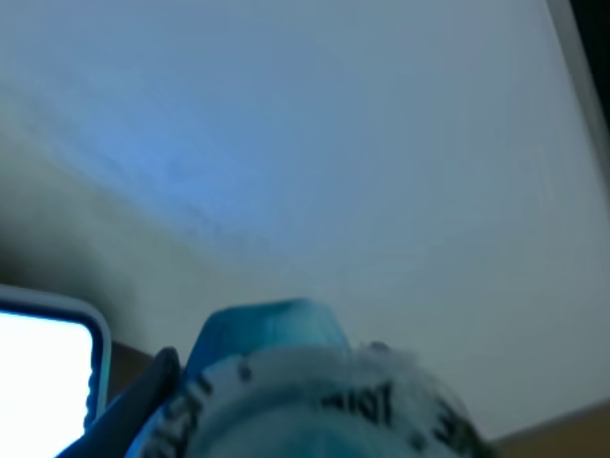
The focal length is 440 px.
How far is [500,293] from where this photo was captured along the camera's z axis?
359 mm

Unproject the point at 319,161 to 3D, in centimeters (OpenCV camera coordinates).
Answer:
(0.7, -3.7, 23.7)

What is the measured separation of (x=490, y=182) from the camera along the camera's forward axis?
281mm

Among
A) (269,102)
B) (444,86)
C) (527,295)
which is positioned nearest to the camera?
(269,102)

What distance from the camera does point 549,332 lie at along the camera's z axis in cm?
42.5

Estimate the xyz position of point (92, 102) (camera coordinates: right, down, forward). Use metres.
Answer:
(-0.094, -0.056, 0.185)

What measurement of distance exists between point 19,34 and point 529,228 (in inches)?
12.59

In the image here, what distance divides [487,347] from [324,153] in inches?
11.02

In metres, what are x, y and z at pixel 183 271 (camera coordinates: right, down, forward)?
(-0.074, 0.026, 0.259)

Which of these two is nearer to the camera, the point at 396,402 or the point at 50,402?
the point at 396,402

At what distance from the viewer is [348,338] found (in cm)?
35.2

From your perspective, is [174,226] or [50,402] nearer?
[50,402]

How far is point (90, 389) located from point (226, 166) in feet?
0.42

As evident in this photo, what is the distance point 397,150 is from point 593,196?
166 millimetres

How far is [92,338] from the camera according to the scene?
0.21 meters

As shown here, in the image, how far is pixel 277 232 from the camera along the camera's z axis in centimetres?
25.6

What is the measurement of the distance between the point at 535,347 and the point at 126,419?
459 mm

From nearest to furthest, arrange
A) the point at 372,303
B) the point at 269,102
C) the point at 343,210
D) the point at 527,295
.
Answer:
the point at 269,102, the point at 343,210, the point at 372,303, the point at 527,295

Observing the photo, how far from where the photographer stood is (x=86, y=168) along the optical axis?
202mm

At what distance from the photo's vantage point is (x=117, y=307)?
268mm

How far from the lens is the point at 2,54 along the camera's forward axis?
16.3 cm

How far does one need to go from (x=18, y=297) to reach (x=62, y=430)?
2.54 inches
